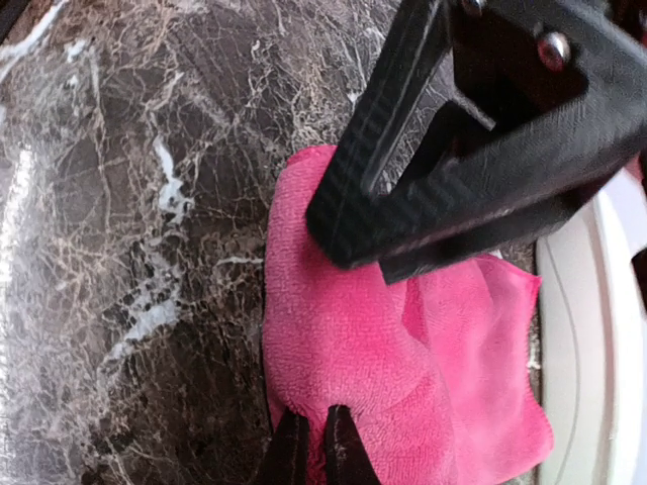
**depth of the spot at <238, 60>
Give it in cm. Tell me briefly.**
The spot at <238, 60> appears at a camera distance of 14.3 cm.

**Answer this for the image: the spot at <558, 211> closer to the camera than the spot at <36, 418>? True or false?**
false

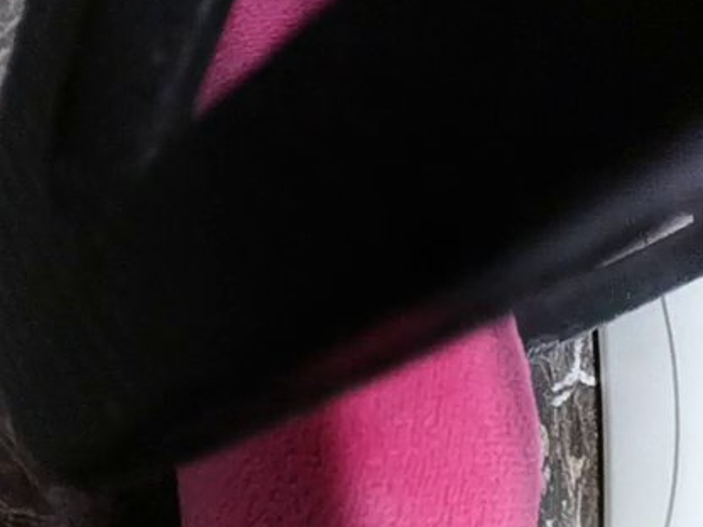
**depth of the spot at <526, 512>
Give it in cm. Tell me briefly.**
The spot at <526, 512> appears at a camera distance of 7.3 cm.

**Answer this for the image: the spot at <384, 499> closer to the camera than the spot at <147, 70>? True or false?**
false

